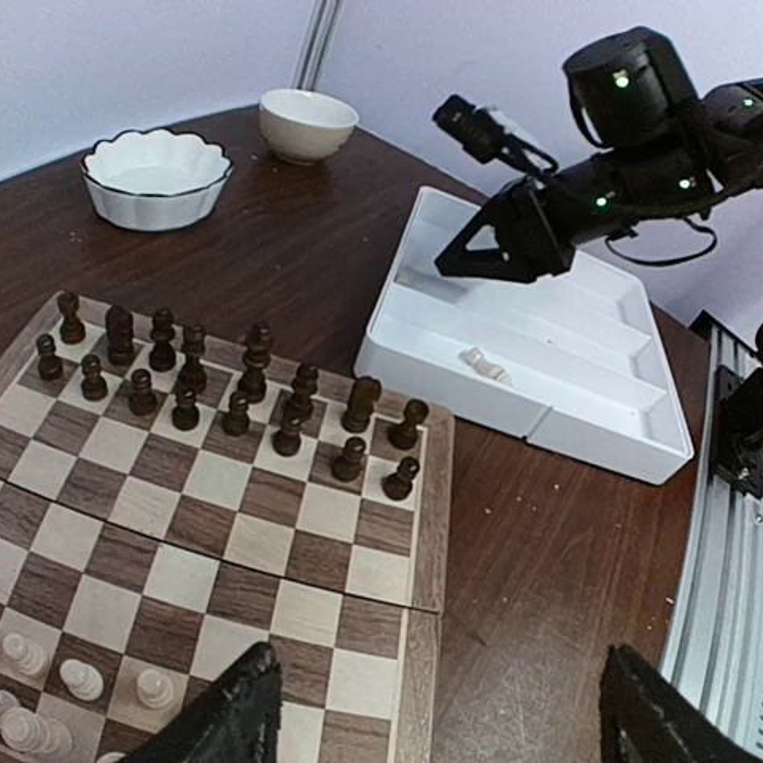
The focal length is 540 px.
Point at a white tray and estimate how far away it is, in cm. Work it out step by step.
Position in the image: (590, 396)
Edges: (388, 279), (674, 391)
Size in the image = √((674 − 388)² + (391 − 279)²) = 307 px
Physical size ≈ 26.9 cm
Distance = focal length × physical size / size in the image = 540 × 26.9 / 307 = 47.3 cm
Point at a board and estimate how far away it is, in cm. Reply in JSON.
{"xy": [212, 493], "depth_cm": 25.3}
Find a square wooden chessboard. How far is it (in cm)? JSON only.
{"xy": [121, 539], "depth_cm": 21.8}
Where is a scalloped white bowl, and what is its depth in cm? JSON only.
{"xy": [142, 166], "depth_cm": 44.6}
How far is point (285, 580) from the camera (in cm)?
23.8
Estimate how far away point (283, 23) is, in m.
0.625
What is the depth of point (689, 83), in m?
0.267
